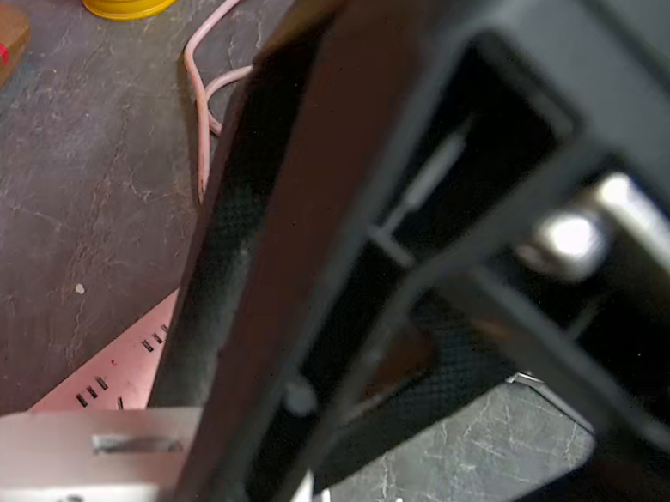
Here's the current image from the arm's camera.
Input: For this image, determine the depth of the pink power strip at [118, 372].
(a) 10.5 in (b) 21.3 in
Output: a
Input: For this image, determine the depth of point [16, 482].
(a) 2.3 in (b) 4.4 in
Output: a
Input: For this image, determine the depth of point [112, 418].
(a) 3.0 in (b) 1.9 in
Output: a
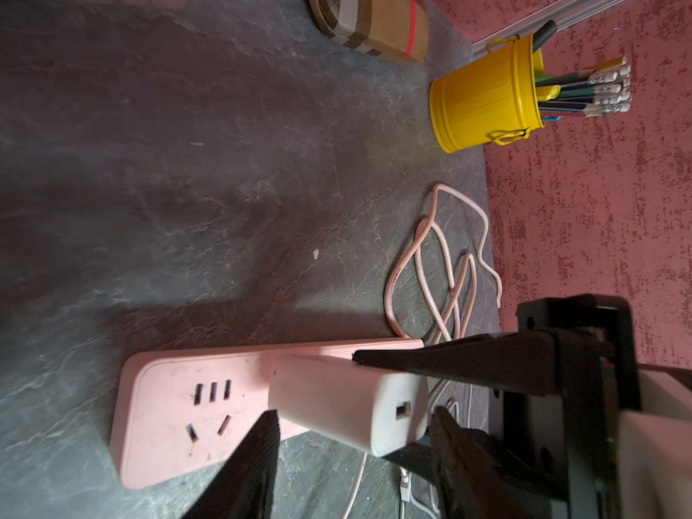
Input: For this image, determine the depth of the power strip at [166, 404].
(a) 2.8 in (b) 4.6 in
Output: b
Input: For this image, determine the depth of point [115, 457].
(a) 4.5 in (b) 1.1 in (c) 2.2 in
Output: a
Input: For this image, determine the depth of point [76, 409].
(a) 4.7 in (b) 3.1 in (c) 2.0 in
Output: a
